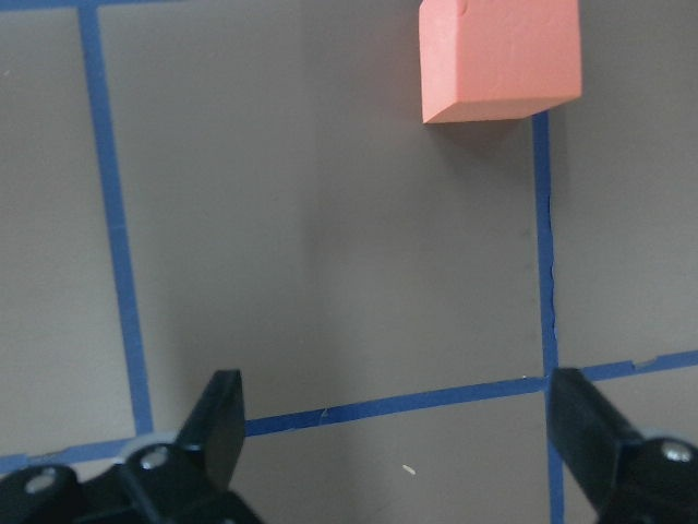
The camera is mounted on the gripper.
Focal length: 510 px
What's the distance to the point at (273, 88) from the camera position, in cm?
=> 28 centimetres
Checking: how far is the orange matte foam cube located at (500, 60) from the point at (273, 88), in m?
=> 0.12 metres
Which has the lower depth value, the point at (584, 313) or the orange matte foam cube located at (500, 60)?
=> The orange matte foam cube located at (500, 60)
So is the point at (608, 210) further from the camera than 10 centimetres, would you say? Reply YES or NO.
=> YES
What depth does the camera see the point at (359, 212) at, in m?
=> 0.29 metres
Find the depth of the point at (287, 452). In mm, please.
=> 298 millimetres
